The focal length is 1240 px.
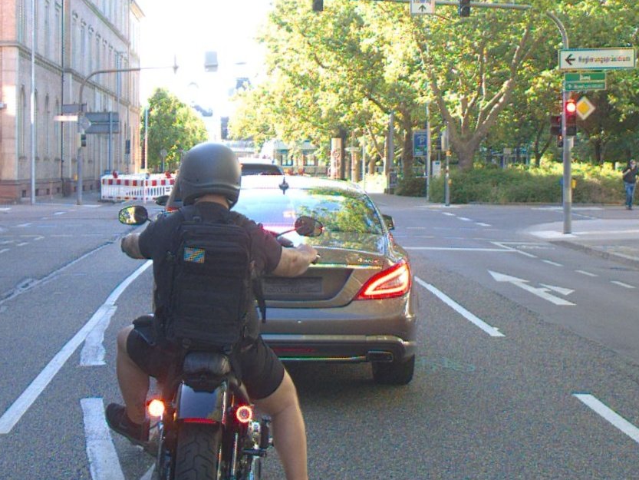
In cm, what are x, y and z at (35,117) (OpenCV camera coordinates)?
(-1113, -453, 4793)

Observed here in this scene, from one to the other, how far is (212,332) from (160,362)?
378 mm

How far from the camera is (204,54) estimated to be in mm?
51319

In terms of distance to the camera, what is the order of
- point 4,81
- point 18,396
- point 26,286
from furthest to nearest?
point 4,81
point 26,286
point 18,396

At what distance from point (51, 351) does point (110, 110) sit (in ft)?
222

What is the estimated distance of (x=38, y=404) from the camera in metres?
8.15

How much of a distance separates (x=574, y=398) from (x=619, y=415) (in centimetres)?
69

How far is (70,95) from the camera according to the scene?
59867mm

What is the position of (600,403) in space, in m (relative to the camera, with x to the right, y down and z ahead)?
(1.87, 1.04, 8.44)

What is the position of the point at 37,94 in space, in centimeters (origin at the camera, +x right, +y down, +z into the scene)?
(-1211, -596, 5253)

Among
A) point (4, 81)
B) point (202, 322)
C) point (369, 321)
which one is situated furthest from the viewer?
point (4, 81)

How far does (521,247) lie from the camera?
25.3m

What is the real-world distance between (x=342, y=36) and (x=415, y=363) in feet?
204

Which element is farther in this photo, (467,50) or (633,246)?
(467,50)

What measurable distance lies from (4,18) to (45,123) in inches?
311

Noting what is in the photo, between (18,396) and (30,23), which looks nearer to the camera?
(18,396)

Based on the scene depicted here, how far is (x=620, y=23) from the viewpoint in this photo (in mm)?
51011

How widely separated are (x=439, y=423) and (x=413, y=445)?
616mm

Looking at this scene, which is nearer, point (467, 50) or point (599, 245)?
point (599, 245)

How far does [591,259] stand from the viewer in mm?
22708

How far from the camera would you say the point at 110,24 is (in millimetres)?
76911

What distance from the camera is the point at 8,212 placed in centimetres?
3993

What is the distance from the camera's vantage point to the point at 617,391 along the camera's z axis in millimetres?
8781
